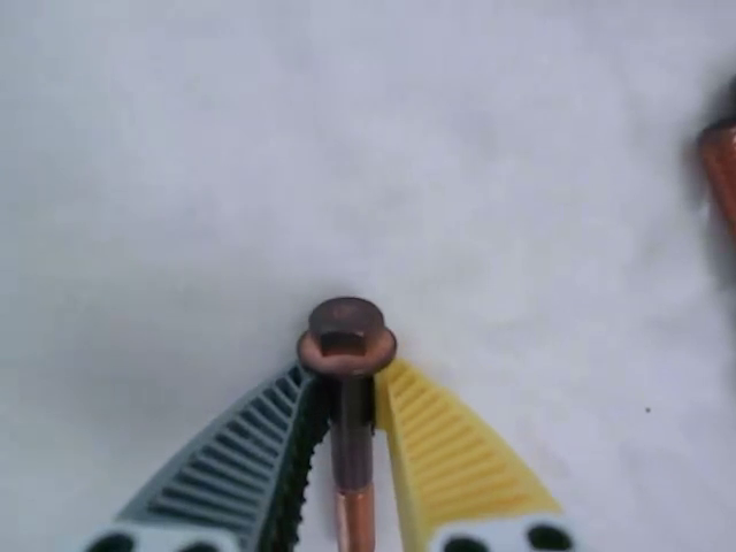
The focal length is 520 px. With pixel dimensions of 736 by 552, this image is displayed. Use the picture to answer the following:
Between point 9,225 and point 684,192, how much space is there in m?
0.157

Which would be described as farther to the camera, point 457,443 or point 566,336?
point 566,336

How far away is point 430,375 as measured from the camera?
136mm

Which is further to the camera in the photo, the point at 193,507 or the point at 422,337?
the point at 422,337

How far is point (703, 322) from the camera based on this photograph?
130mm

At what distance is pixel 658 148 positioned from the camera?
11.5 centimetres

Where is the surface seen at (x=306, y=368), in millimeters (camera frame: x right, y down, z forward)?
(-13, 20, 113)

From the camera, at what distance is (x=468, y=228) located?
0.122 m

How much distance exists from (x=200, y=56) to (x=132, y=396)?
3.50 inches

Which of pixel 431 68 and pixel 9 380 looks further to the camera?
pixel 9 380

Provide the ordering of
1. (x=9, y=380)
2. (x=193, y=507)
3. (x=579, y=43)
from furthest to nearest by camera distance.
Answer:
1. (x=9, y=380)
2. (x=579, y=43)
3. (x=193, y=507)

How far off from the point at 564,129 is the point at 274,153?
64 mm

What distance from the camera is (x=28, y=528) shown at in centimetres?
15.9

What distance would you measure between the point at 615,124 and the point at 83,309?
0.438ft

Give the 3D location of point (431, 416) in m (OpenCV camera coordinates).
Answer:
(0.012, 0.027, 0.101)

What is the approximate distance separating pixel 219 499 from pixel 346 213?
66mm

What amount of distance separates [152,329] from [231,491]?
0.061 meters

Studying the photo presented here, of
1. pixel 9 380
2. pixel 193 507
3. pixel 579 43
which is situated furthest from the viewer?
pixel 9 380

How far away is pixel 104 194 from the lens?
12.1cm

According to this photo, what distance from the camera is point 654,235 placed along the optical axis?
0.122 metres

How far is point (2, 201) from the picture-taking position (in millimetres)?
121

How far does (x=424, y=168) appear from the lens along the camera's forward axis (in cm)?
11.8

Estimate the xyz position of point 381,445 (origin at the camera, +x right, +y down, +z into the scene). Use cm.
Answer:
(0.3, 4.2, 13.1)
